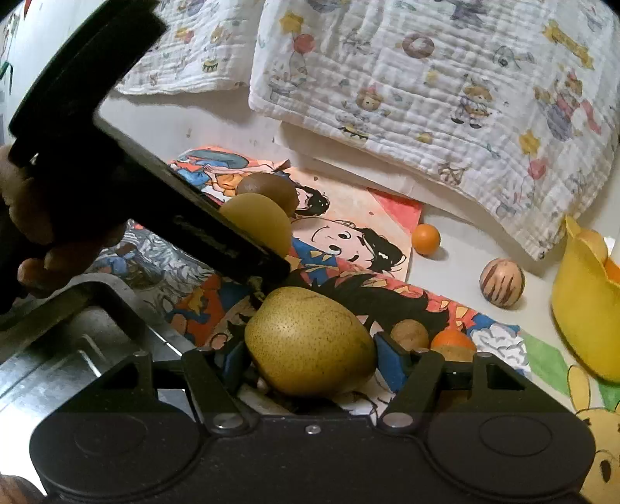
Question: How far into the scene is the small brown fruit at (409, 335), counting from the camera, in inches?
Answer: 7in from the camera.

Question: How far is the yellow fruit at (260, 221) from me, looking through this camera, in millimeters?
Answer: About 197mm from the camera.

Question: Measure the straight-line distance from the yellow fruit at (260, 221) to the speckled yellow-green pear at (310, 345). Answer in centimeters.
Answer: I'd say 11cm.

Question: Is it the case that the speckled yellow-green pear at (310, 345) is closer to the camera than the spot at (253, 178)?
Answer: Yes

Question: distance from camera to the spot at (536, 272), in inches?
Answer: Its depth is about 12in.

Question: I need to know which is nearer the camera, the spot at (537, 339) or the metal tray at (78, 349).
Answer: Pretty sure it's the metal tray at (78, 349).

